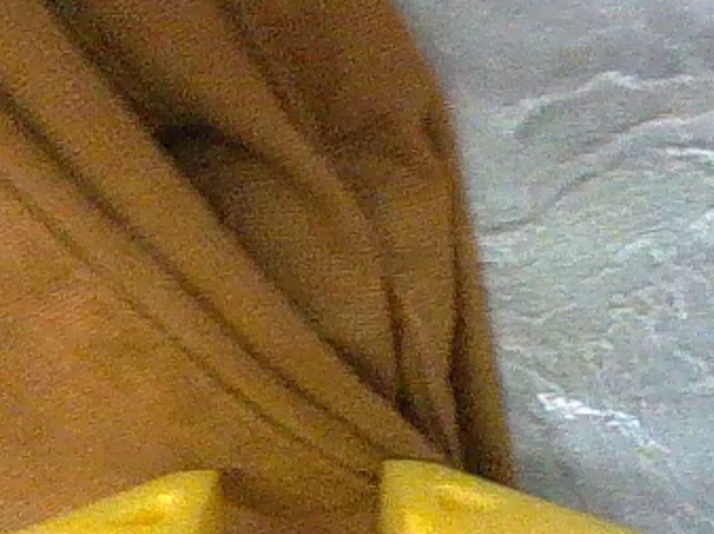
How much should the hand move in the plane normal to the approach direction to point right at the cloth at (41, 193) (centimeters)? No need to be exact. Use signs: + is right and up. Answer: [-3, 3]
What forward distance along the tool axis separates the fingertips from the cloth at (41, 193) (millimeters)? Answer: 22
